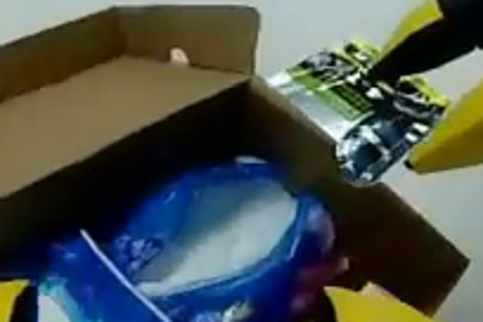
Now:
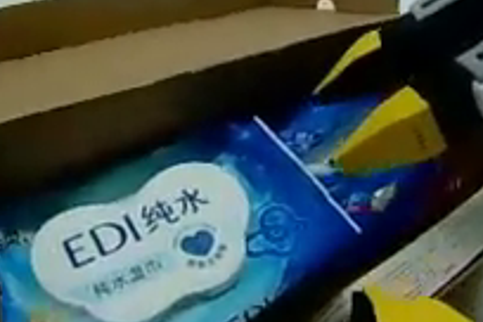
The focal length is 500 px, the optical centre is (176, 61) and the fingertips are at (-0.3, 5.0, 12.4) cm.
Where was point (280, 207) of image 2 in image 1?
out of view
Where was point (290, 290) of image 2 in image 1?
out of view
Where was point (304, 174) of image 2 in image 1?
[135, 297]
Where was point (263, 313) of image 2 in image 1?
out of view
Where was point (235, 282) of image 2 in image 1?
out of view
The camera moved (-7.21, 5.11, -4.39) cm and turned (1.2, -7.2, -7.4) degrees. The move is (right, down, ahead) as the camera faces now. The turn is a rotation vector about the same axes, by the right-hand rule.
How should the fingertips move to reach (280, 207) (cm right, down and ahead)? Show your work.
Same point in image 1: out of view, so can't triangulate
Depth by eye: about 24.0 cm
Right of the camera: about 5.2 cm
Down from the camera: about 7.3 cm
From the fingertips = (right, down, depth) - fingertips = (5.2, 7.3, 24.0) - (-0.3, 5.0, 12.4) = (5.5, 2.3, 11.6) cm
Between the fingers? no
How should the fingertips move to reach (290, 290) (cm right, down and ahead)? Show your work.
Same point in image 1: out of view, so can't triangulate
Depth by eye: about 20.8 cm
Right of the camera: about 5.2 cm
Down from the camera: about 10.5 cm
From the fingertips = (right, down, depth) - fingertips = (5.2, 10.5, 20.8) - (-0.3, 5.0, 12.4) = (5.5, 5.5, 8.4) cm
Between the fingers? no
